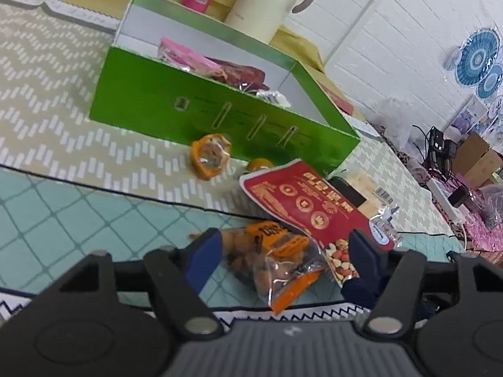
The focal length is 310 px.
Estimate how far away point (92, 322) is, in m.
0.051
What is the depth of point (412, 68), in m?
1.135
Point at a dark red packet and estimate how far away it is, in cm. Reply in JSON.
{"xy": [239, 73], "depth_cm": 38.3}
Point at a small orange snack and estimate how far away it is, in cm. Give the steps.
Location: (210, 154)
Endpoints: (202, 137), (221, 173)
Apparent size = sqrt((221 - 202)^2 + (173 - 137)^2) = 41 px
Real size ≈ 3.4 cm
Distance = focal length * real size / apparent size = 310 * 3.4 / 41 = 25.7 cm
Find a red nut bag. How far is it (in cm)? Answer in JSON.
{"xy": [310, 203], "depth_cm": 25.2}
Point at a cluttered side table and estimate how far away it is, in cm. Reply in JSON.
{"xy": [483, 198], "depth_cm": 130.5}
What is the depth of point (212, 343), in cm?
5.3
